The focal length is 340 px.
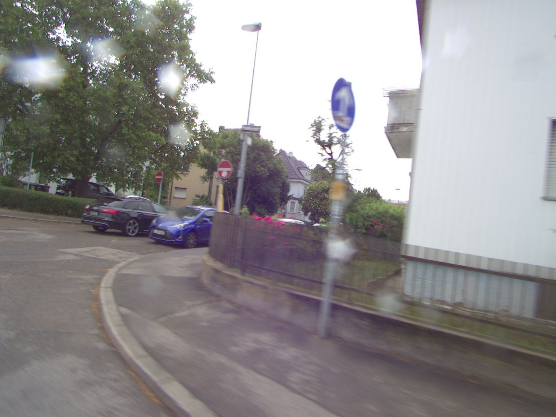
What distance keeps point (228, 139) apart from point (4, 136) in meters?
17.7

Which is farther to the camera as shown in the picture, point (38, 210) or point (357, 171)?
point (38, 210)

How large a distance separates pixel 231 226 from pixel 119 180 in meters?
17.7

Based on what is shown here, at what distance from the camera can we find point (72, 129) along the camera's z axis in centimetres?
1761

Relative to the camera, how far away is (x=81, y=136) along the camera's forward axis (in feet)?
67.0

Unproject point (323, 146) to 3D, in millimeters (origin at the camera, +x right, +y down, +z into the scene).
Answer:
(1560, -2023, 11769)

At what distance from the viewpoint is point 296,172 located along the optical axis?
54.6 meters

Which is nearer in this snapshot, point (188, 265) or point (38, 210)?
point (188, 265)

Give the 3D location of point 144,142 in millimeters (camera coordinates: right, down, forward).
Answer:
(-8006, -3803, 20563)

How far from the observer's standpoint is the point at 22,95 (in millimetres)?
16754

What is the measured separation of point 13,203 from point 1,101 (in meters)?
6.06

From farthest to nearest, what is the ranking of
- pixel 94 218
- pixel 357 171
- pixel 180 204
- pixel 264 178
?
pixel 180 204
pixel 264 178
pixel 94 218
pixel 357 171

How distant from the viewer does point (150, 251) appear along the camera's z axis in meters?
10.5

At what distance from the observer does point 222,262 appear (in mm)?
5429

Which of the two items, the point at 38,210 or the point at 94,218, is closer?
the point at 94,218

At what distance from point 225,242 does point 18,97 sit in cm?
1693

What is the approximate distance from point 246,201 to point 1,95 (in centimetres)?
2074

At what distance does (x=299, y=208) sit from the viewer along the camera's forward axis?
175 feet

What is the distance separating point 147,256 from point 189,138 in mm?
16804

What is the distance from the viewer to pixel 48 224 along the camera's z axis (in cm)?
1423

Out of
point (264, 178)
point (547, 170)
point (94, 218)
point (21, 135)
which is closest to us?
point (547, 170)

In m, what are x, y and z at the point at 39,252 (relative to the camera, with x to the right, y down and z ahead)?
(-5.53, 0.98, 7.89)

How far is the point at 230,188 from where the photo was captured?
3338 centimetres
